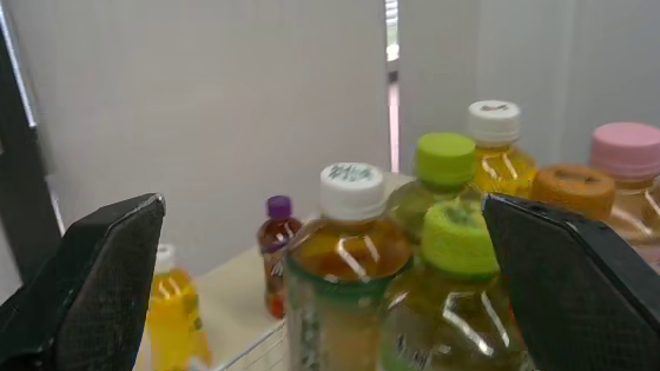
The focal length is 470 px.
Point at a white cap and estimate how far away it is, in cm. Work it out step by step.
Location: (351, 191)
Edge pixels: (321, 191), (383, 191)
Span in the image = 383 - 321 = 62 px
Physical span ≈ 2.9 cm
Distance from the camera = focal length × physical span / span in the image = 470 × 2.9 / 62 = 22.0 cm
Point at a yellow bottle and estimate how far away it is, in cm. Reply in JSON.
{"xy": [173, 322], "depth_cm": 45.2}
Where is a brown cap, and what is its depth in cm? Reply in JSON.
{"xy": [580, 189], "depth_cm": 21.2}
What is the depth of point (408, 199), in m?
0.245
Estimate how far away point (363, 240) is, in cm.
21.2
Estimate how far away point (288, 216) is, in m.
0.536
